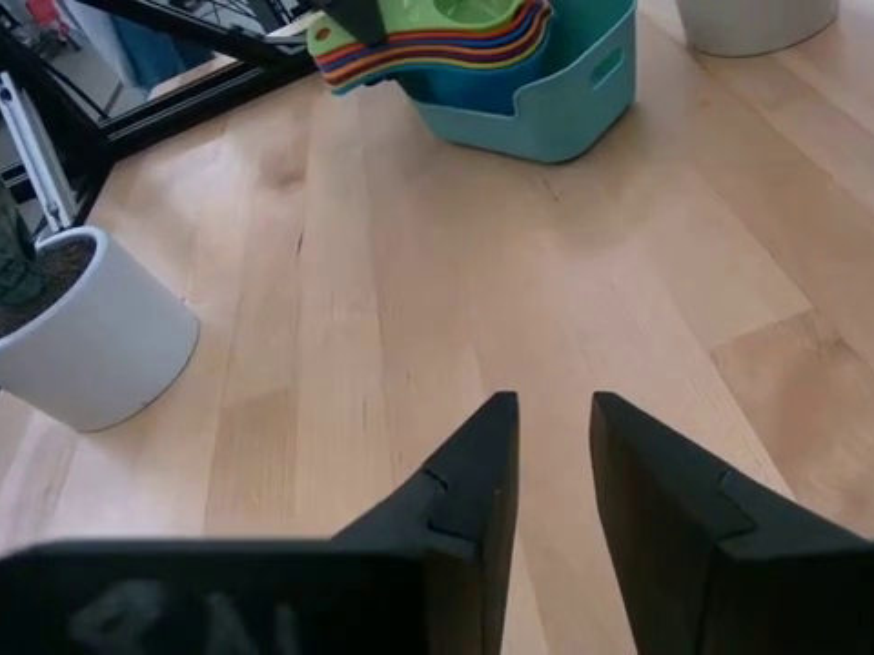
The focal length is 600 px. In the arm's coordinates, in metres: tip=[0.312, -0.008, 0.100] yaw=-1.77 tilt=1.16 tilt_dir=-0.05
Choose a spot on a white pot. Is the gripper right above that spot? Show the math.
White pot: at (79, 337)
Going straight down, the gripper lands at: (652, 620)
Gap right in the picture ≈ -0.253 m
Gap up in the picture ≈ 0.142 m
Picture right, in the arm's axes = (cos(yaw), sin(yaw)) = (cos(-1.77), sin(-1.77)) = (-0.198, -0.980)
Picture up, in the arm's axes = (-sin(yaw), cos(yaw)) = (0.980, -0.198)
Move = gap right × picture right + gap up × picture up = -0.253 × (-0.198, -0.980) + 0.142 × (0.980, -0.198) = (0.189, 0.220) m
New position = tip + move = (0.312, -0.008) + (0.189, 0.220) = (0.501, 0.212) m
Length of the move = √(0.189² + 0.220²) = 0.290 m
Lined up (within 0.02 m)? 0.290 ≥ 0.02, so no
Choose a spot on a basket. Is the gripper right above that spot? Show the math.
Basket: at (552, 91)
Going straight down, the gripper lands at: (652, 620)
Gap right in the picture ≈ -0.001 m
Gap up in the picture ≈ 0.251 m
Picture right, in the arm's axes = (cos(yaw), sin(yaw)) = (cos(-1.77), sin(-1.77)) = (-0.198, -0.980)
Picture up, in the arm's axes = (-sin(yaw), cos(yaw)) = (0.980, -0.198)
Move = gap right × picture right + gap up × picture up = -0.001 × (-0.198, -0.980) + 0.251 × (0.980, -0.198) = (0.246, -0.049) m
New position = tip + move = (0.312, -0.008) + (0.246, -0.049) = (0.558, -0.057) m
Length of the move = √(0.246² + (-0.049)²) = 0.251 m
Lined up (within 0.02 m)? 0.251 ≥ 0.02, so no
